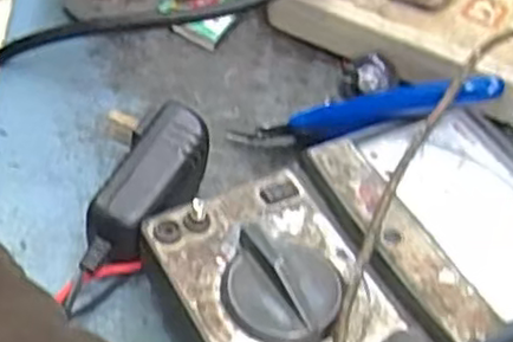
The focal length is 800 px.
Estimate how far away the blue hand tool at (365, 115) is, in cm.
36.4
